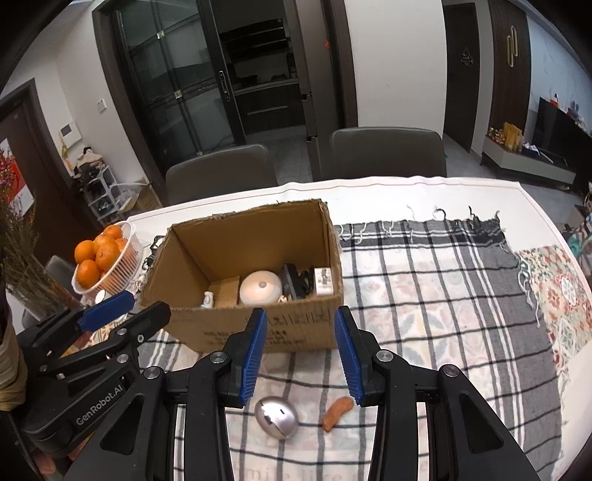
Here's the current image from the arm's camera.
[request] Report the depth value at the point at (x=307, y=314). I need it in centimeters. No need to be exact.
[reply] 21 centimeters
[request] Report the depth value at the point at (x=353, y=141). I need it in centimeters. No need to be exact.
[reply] 58 centimeters
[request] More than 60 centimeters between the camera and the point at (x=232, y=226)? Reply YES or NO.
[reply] NO
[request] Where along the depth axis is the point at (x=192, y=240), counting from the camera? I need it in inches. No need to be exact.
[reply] 13 inches
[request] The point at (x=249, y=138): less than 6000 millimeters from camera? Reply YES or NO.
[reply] YES
